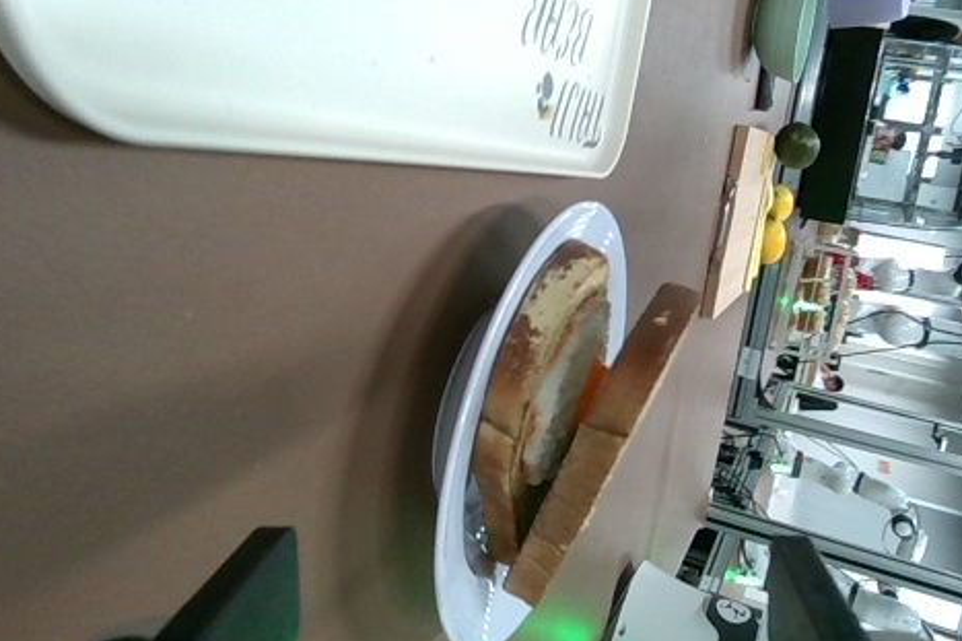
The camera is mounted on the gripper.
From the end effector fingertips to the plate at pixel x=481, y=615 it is 22 centimeters.
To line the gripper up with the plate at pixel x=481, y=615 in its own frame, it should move 4 centimeters to the left and 11 centimeters down.
